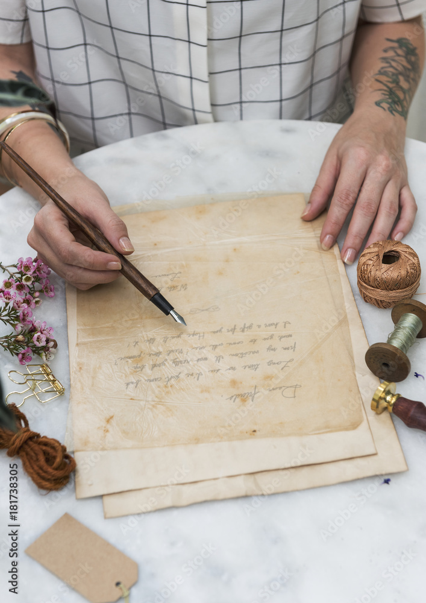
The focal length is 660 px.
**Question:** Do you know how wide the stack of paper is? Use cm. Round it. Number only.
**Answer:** 28

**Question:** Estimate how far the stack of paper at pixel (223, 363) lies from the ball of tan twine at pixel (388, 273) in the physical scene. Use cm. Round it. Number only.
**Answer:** 16

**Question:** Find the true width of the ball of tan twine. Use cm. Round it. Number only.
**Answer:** 6

